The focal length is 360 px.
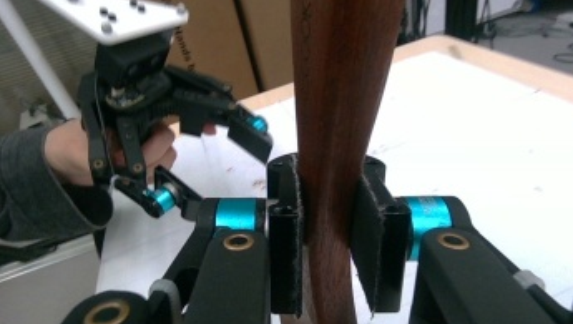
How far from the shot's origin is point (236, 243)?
68 millimetres

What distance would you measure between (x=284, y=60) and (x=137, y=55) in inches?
66.69

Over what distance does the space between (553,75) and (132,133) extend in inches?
20.17

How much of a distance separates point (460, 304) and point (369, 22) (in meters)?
0.051

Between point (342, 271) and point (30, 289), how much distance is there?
1596 mm

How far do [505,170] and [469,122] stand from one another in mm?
89

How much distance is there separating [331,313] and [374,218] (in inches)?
1.56

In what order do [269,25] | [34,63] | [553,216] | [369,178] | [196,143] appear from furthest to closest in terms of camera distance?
[34,63], [269,25], [196,143], [553,216], [369,178]

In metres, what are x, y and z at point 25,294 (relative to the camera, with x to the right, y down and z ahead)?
(-0.946, 0.483, 1.287)

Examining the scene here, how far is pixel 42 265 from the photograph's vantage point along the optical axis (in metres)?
1.396

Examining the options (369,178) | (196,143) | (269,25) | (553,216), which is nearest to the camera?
(369,178)

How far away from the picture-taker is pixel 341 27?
68 mm

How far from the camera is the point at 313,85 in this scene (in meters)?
0.077

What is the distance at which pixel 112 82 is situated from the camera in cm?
24.8

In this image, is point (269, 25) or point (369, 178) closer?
point (369, 178)

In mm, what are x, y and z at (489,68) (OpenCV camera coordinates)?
(289, -133, 516)

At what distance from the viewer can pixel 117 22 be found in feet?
0.764

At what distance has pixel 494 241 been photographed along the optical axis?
0.865 feet

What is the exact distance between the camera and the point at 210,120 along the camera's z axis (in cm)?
28.4

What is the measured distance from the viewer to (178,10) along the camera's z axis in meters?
0.254

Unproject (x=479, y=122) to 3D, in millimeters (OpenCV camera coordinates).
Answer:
(208, -43, 390)

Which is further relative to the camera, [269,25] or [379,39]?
[269,25]

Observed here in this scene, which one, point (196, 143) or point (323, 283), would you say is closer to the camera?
point (323, 283)
